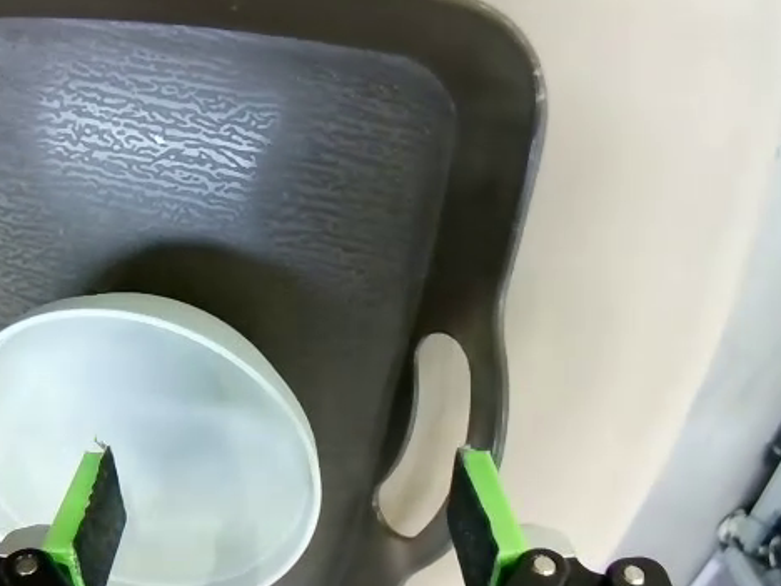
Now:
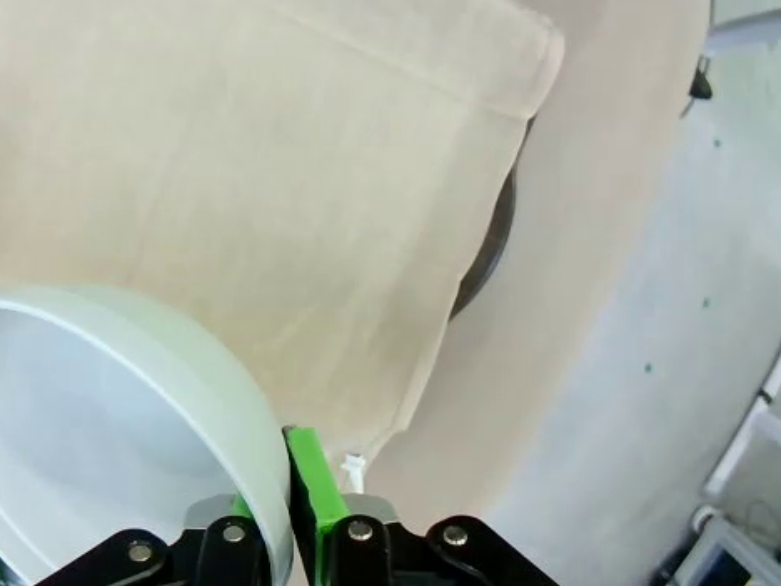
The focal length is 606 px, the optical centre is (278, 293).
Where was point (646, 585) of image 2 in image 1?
[761, 461]
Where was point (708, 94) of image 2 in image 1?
out of view
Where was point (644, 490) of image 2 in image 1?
[746, 367]
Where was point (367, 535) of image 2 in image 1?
on the gripper
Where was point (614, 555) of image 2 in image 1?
[724, 439]
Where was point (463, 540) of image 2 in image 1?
on the gripper
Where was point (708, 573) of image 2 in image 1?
out of view
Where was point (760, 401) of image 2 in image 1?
out of view
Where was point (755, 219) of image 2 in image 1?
out of view
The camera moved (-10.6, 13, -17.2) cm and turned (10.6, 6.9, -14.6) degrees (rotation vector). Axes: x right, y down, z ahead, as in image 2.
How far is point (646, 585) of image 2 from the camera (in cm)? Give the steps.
In image 1: (761, 461)
Lens distortion: too large to triangulate
Depth ≈ 144.3 cm
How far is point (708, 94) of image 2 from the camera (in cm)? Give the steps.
In image 1: out of view, so can't triangulate
Depth ≈ 97.3 cm
